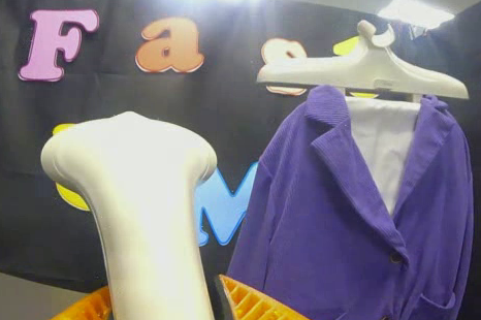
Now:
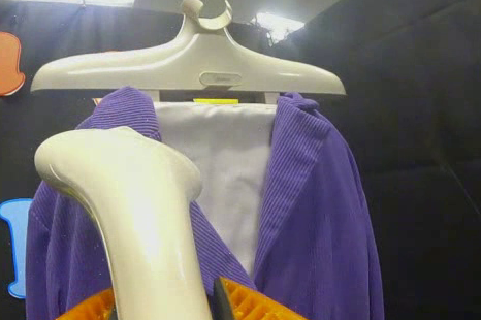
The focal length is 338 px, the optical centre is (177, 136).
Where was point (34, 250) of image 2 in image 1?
[258, 192]
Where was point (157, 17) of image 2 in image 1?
[312, 8]
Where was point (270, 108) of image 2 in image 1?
[416, 106]
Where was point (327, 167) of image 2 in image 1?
[449, 151]
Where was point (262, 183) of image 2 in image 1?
[406, 156]
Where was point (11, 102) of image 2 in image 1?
[194, 78]
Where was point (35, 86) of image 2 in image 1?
[262, 78]
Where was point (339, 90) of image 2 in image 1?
[464, 95]
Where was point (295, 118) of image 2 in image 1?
[431, 114]
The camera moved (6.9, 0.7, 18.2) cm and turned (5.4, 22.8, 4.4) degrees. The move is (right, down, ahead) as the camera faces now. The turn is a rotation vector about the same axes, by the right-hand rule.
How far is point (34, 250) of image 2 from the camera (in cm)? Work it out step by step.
Same point in image 1: (258, 192)
Lens distortion: too large to triangulate
Depth by eye ≈ 26.8 cm
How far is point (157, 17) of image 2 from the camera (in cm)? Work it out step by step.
Same point in image 1: (312, 8)
Lens distortion: too large to triangulate
Depth by eye ≈ 107.6 cm
